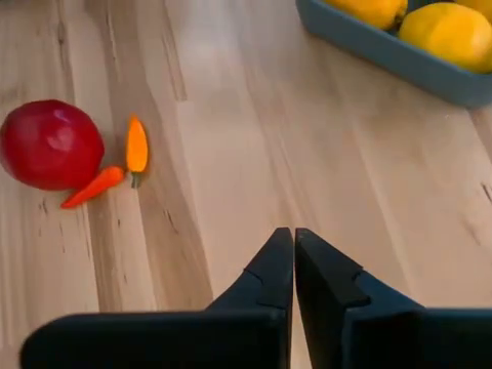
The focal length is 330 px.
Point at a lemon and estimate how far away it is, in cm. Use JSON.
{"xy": [446, 27], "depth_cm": 21.7}
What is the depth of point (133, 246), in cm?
25.6
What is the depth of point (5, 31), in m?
0.33
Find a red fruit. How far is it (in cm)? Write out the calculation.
Pixel: (49, 142)
Endpoints: (36, 186), (65, 103)
Apparent size = sqrt((65 - 36)**2 + (186 - 103)**2) = 88 px
Actual size ~ 6.4 cm
Depth = focal length * actual size / apparent size = 330 * 6.4 / 88 = 24.0 cm
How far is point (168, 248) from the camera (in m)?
0.25
